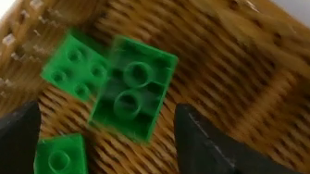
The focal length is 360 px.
Query: How far ahead along the tool axis is the wicker tray at pixel (1, 69) from the TCP (inches)?
Result: around 2 inches
Query: does the gripper need to shift left to line up with the blurred green lego at pixel (134, 89)
Result: no
Query: hand lined up w/ the wicker tray at pixel (1, 69) to within 1.2 inches?
Result: no
